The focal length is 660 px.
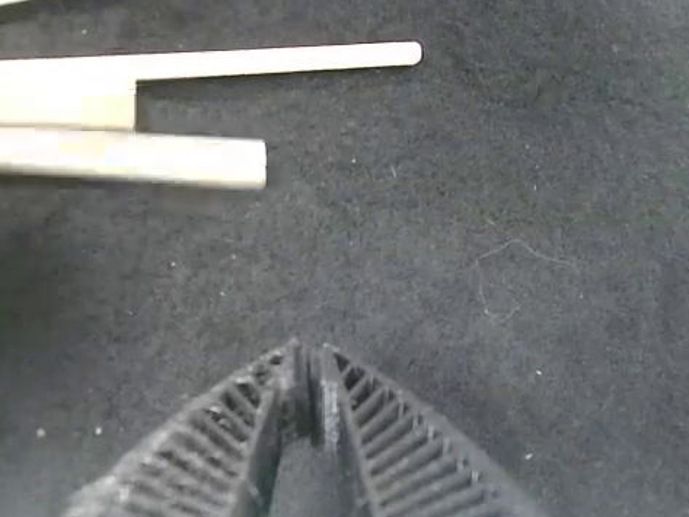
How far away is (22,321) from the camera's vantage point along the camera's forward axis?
15.0 centimetres

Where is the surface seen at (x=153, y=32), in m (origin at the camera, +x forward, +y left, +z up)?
(0.173, 0.049, 0.058)

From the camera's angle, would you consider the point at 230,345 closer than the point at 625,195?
Yes

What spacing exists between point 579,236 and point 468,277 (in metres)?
0.034

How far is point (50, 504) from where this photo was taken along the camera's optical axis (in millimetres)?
141

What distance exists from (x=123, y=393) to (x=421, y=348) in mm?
71

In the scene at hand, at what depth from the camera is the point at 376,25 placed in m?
0.184

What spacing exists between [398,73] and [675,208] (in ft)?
0.282

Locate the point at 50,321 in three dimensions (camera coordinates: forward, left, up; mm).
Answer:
(151, 66, -14)

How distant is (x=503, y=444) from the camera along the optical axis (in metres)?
0.160

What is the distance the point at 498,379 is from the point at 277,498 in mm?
61

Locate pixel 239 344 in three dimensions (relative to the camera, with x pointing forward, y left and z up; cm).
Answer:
(15.6, 2.5, -2.0)

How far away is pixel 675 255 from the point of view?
0.181 metres

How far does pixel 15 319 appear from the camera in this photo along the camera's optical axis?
5.89 inches

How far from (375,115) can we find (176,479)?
0.112 m

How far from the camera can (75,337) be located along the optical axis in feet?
0.494

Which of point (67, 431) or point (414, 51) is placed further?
point (414, 51)

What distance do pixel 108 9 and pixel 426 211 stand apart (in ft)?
0.316

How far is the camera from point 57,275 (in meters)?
0.153

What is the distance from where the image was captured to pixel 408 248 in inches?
6.64
